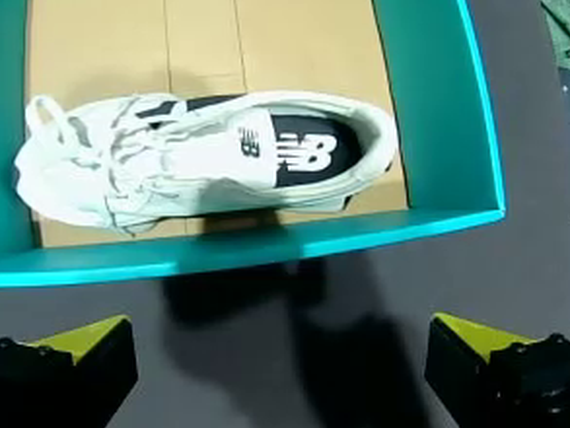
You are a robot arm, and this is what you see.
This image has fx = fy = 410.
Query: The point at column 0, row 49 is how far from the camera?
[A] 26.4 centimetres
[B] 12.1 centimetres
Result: A
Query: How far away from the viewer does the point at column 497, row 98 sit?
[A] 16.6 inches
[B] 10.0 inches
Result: A
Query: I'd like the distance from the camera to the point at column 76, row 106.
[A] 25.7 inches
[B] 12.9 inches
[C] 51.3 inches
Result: B
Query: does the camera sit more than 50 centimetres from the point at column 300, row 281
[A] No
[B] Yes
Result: A
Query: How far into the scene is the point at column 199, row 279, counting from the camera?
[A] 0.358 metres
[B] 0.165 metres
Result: A
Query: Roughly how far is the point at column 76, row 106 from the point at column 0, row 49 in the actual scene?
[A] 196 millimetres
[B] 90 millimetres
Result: B
